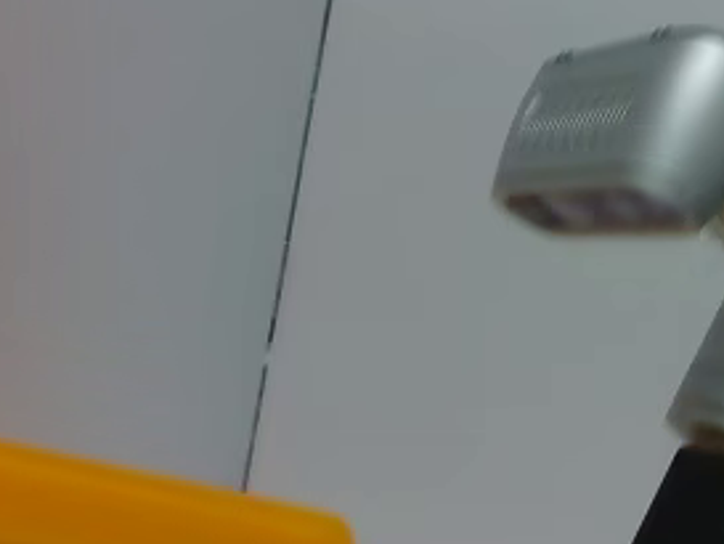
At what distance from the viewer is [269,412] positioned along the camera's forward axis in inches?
37.98

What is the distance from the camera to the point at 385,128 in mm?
945

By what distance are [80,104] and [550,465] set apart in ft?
1.101

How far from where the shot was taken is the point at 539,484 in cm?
91.1

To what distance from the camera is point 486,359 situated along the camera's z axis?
0.923 m

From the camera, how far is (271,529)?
0.621 meters

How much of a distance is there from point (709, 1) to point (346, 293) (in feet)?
0.877

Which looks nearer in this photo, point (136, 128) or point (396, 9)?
point (136, 128)

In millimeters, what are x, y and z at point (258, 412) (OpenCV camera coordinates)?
(-61, 84, 967)

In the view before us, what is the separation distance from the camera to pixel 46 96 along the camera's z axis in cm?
73.6

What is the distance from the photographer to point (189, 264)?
0.873 metres

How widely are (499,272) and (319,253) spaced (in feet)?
0.362

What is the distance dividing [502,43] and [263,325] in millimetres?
216

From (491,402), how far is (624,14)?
0.232 meters

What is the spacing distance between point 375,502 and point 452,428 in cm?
6.4

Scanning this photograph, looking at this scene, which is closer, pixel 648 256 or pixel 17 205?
pixel 17 205

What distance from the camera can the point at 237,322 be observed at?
0.928 m

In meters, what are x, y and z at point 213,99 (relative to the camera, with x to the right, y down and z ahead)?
(-0.078, -0.091, 0.863)

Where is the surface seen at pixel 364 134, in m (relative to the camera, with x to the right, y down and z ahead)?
(0.002, -0.081, 0.949)

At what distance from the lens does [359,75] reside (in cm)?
95.1
